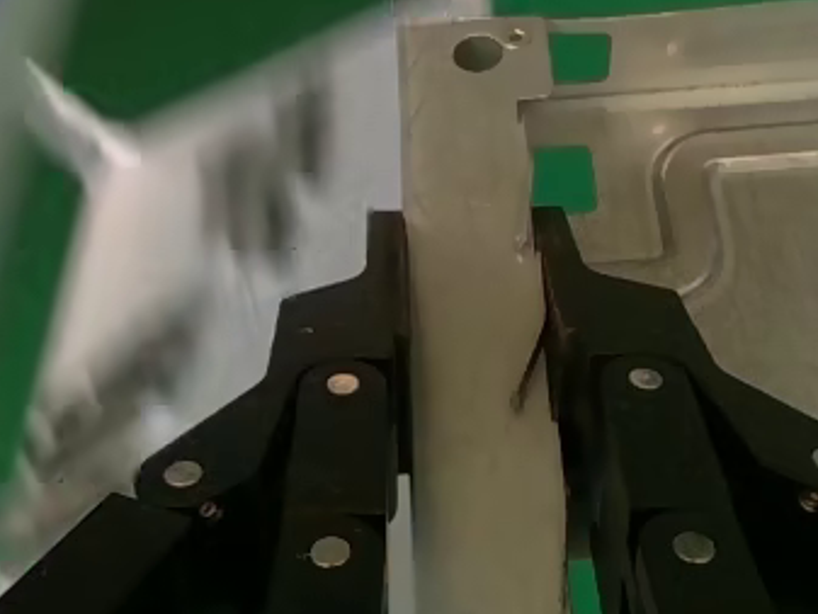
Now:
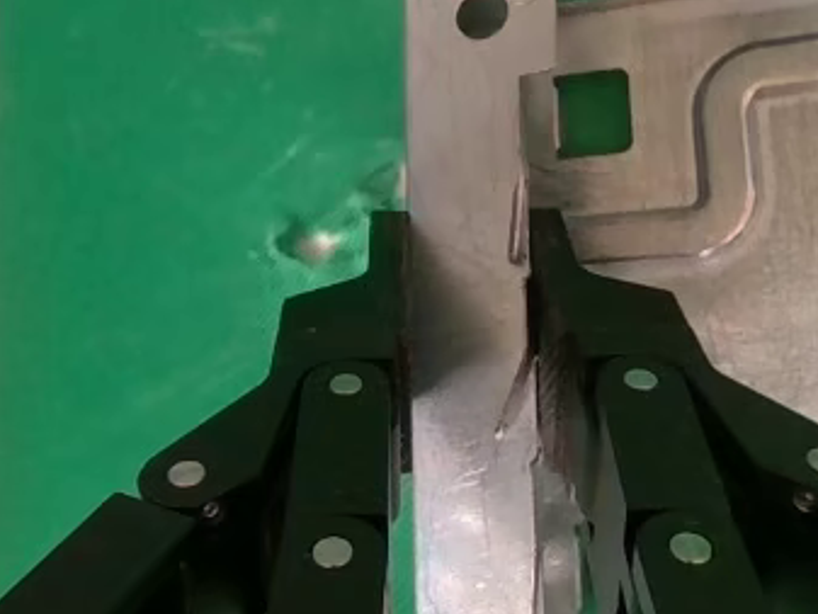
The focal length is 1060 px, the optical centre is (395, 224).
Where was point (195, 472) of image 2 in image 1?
on the gripper
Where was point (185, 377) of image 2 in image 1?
out of view
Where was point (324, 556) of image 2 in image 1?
on the gripper
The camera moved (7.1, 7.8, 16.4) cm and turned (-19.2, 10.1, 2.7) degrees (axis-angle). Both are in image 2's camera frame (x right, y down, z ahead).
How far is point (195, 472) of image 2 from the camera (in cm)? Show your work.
Match in image 1: it moves with the camera, so can't triangulate
Depth ~ 10.9 cm
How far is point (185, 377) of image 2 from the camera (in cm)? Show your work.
Match in image 1: out of view, so can't triangulate
Depth ~ 19.8 cm
